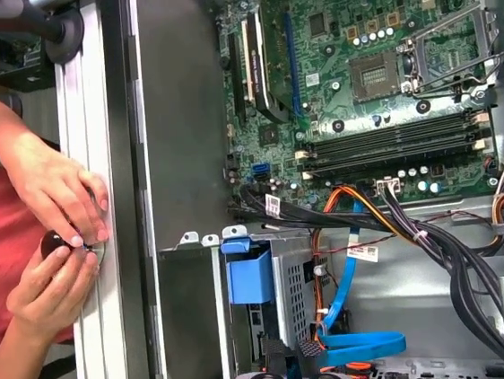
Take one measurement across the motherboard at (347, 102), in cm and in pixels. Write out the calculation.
Real size ~ 24.9 cm
Edge pixels: (226, 106), (489, 99)
Apparent size = sqrt((489 - 226)**2 + (106 - 99)**2) = 263 px
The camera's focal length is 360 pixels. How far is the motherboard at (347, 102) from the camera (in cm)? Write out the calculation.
Distance = focal length * real size / apparent size = 360 * 24.9 / 263 = 34.1 cm
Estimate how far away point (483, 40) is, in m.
0.271
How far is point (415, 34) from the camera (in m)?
0.307
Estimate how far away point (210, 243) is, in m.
0.226
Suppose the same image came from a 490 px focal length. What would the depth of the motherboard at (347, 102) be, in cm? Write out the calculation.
Distance = focal length * real size / apparent size = 490 * 24.9 / 263 = 46.4 cm
